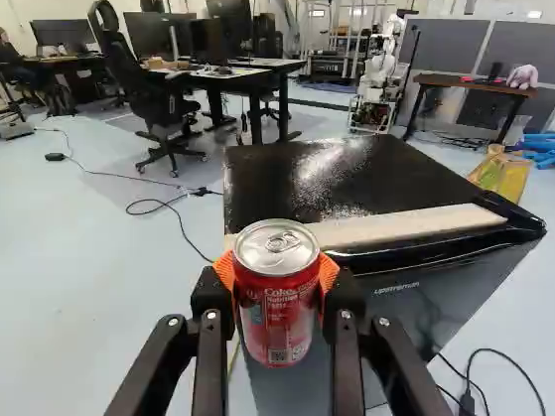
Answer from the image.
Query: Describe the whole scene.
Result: A gripper with two dark fingers and orange pads is in front of a black, box-shaped appliance with a shiny top, holding a soda. Behind it is a bright workspace with a pale floor, desks with monitors, and a black office chair. Cables run across the floor, and a white robot-like machine stands in the background.
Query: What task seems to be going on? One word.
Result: Grasping
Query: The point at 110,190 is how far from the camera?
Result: 1.94 m.
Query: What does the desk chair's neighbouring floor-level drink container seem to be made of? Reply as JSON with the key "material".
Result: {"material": "metal"}
